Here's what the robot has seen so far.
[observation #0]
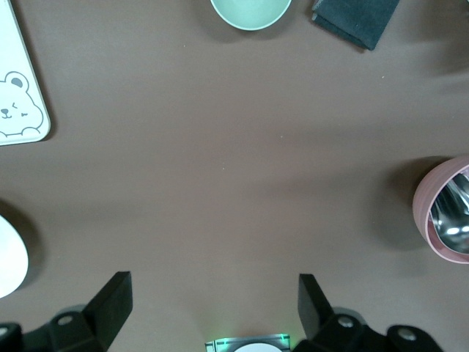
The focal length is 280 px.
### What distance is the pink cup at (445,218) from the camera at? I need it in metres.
about 0.514 m

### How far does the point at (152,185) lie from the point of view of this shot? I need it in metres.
about 0.523 m

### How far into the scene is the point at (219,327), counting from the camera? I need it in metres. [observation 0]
about 0.641 m

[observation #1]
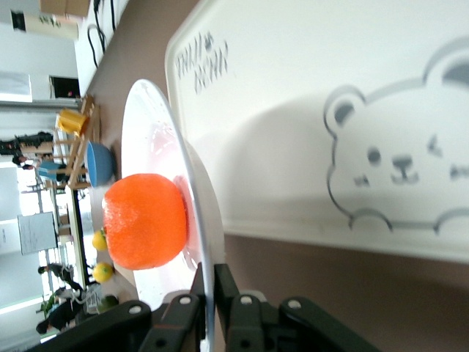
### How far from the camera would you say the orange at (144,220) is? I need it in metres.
about 0.194 m

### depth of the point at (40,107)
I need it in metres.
about 1.145 m

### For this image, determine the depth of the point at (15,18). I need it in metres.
about 1.006 m

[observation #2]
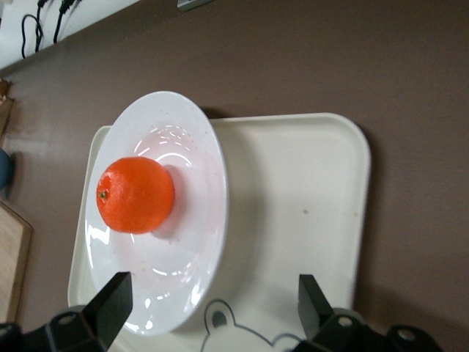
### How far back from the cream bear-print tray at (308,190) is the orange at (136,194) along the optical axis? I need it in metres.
about 0.043 m

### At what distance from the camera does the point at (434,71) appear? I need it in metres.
about 0.165 m

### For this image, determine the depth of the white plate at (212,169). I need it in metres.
about 0.231 m

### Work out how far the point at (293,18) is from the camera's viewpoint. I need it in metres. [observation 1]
about 0.232 m

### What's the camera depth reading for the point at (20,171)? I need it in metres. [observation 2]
about 0.655 m

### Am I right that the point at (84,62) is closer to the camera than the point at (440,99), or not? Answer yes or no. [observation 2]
no

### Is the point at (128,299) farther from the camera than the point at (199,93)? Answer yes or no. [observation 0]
no

